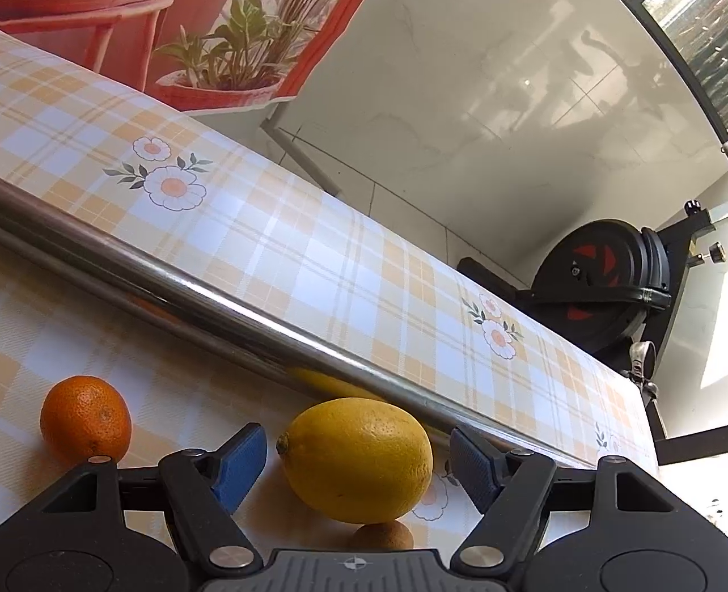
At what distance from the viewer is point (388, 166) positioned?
1.302 meters

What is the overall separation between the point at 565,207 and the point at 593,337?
52.8 cm

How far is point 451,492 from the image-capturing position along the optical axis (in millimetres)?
221

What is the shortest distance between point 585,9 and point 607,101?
0.306 metres

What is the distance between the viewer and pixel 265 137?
1069mm

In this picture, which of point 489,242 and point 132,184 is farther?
point 489,242

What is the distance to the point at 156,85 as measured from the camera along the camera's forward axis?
0.625 m

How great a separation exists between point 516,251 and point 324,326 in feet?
4.578

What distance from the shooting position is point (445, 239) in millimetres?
1432

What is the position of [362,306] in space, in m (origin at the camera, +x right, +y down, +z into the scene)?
(-0.001, 0.007, 0.268)

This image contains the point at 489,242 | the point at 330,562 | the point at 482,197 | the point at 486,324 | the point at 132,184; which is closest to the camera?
the point at 330,562

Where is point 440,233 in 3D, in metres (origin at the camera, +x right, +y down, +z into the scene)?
(0.260, -0.216, 1.432)

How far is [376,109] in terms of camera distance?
3.807ft

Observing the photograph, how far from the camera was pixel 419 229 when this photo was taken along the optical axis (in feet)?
4.512

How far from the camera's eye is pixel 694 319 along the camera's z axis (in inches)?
39.67

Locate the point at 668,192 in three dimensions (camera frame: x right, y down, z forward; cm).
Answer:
(108.1, -39.3, 119.5)

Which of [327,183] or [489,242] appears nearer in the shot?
[327,183]

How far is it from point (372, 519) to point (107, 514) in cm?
11.9

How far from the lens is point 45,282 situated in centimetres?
15.5

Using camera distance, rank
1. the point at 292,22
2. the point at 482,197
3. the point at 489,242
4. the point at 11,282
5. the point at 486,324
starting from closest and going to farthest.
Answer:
the point at 11,282 < the point at 486,324 < the point at 292,22 < the point at 482,197 < the point at 489,242

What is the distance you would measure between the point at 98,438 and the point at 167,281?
0.072 metres

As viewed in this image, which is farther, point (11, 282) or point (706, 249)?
point (706, 249)

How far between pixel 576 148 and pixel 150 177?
1.314 m
